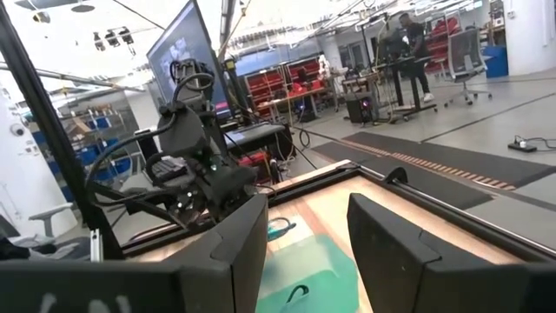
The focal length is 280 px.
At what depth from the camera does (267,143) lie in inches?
50.81

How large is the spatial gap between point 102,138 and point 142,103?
35.66 inches

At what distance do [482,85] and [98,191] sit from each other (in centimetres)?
638.5

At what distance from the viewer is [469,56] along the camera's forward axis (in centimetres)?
446.5

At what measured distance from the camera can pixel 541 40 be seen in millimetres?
4640

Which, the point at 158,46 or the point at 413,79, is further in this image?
the point at 413,79

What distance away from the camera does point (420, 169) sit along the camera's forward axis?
2.81 meters

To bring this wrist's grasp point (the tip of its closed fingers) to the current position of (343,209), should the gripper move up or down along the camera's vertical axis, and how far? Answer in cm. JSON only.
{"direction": "down", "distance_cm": 11.0}

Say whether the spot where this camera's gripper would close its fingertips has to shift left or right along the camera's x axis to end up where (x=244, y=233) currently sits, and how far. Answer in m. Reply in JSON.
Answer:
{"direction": "left", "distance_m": 0.020}

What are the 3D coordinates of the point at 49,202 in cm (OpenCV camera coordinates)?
(-309.2, 59.3, 367.6)

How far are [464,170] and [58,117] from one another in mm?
2869

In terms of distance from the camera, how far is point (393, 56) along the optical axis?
467.9 centimetres

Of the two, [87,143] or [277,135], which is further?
[87,143]

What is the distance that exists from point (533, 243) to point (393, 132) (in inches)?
163.54

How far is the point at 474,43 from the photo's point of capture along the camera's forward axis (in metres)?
4.41

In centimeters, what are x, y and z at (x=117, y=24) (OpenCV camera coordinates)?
(-255.5, -206.9, 431.7)

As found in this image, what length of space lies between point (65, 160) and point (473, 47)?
5.48 metres

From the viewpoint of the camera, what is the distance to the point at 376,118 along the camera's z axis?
17.094 feet

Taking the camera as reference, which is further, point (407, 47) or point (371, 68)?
point (371, 68)

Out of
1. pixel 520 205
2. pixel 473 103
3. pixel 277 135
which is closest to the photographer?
pixel 277 135

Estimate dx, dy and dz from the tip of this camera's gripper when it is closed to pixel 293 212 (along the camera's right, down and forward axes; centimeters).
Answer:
(2.1, 12.8, 63.9)

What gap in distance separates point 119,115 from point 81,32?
4.367 feet

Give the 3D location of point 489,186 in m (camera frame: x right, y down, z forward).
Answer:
(1.616, 0.225, 2.152)

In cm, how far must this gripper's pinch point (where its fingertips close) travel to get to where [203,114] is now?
37.0

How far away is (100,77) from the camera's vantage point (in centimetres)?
451.7

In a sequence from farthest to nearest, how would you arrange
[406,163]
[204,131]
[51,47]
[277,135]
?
[51,47] > [406,163] > [277,135] > [204,131]

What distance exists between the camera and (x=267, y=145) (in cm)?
129.4
